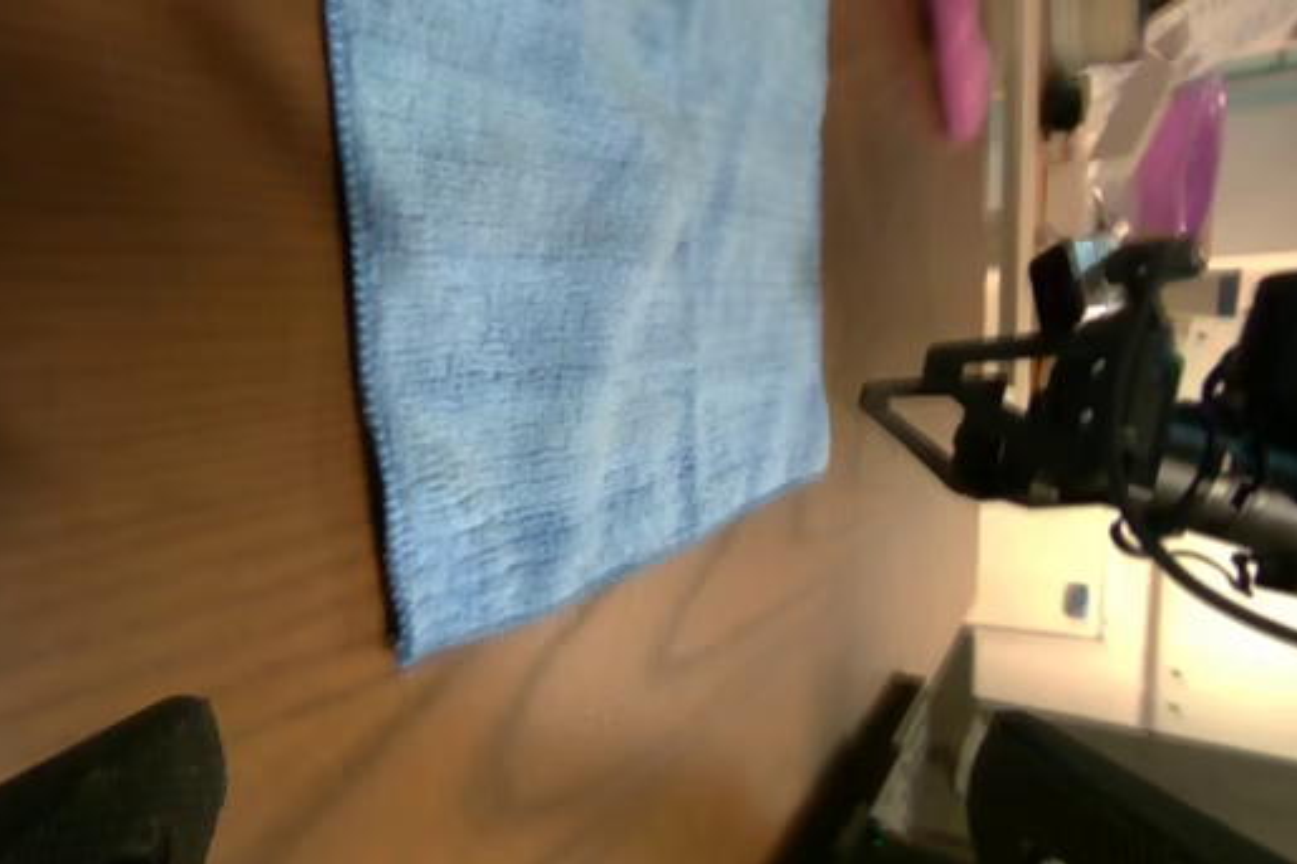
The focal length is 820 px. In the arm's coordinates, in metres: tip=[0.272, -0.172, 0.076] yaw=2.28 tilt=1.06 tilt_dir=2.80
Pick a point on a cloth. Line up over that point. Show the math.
Cloth: pixel (580, 137)
Spot straight below the gripper: (162, 640)
Offset right in the image: about 0.116 m
Offset up in the image: about 0.123 m
Image right, in the arm's axes = (cos(yaw), sin(yaw)) = (cos(2.28), sin(2.28)) = (-0.651, 0.759)
Image up, in the arm's axes = (-sin(yaw), cos(yaw)) = (-0.759, -0.651)
Move = offset right * image right + offset up * image up = 0.116 * (-0.651, 0.759) + 0.123 * (-0.759, -0.651) = (-0.169, 0.008) m
Goal = tip + move = (0.272, -0.172) + (-0.169, 0.008) = (0.103, -0.164) m
Length of the move = sqrt((-0.169)^2 + 0.008^2) = 0.169 m
Lined up to begin with (within 0.02 m)? 0.169 >= 0.02, so no
